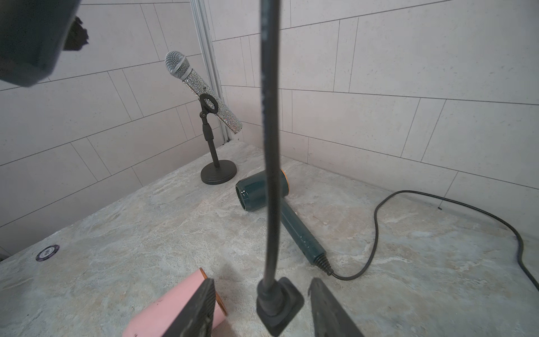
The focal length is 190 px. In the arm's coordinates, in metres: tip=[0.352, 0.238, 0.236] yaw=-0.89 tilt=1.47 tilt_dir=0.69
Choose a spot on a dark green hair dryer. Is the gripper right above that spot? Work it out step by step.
Dark green hair dryer: at (249, 186)
Where the gripper would land: (262, 286)
Error right in the picture ≈ -0.047 m
Error up in the picture ≈ 0.301 m
Picture right, in the arm's axes = (cos(yaw), sin(yaw)) = (cos(-0.89), sin(-0.89)) = (0.629, -0.777)
Picture up, in the arm's axes = (-sin(yaw), cos(yaw)) = (0.777, 0.629)
Move = error right × picture right + error up × picture up = -0.047 × (0.629, -0.777) + 0.301 × (0.777, 0.629) = (0.204, 0.226) m
New position = tip + move = (0.352, 0.238) + (0.204, 0.226) = (0.556, 0.464) m
Distance to move = √(0.204² + 0.226²) = 0.304 m
Lined up (within 0.02 m)? 0.304 ≥ 0.02, so no
